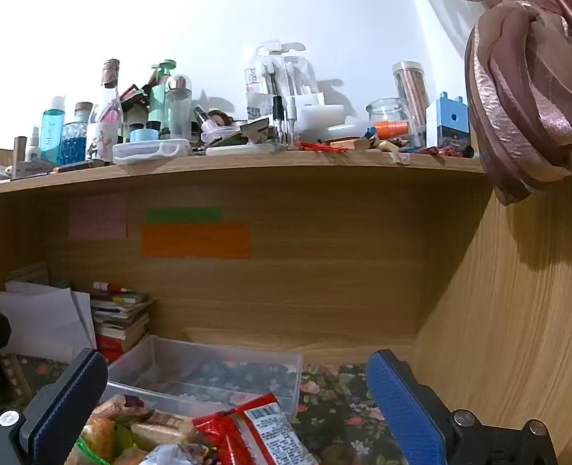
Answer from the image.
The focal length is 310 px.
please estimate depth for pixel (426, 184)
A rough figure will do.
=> roughly 18 in
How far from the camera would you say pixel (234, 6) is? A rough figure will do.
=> roughly 20 in
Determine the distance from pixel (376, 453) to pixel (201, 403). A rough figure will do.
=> roughly 9 in
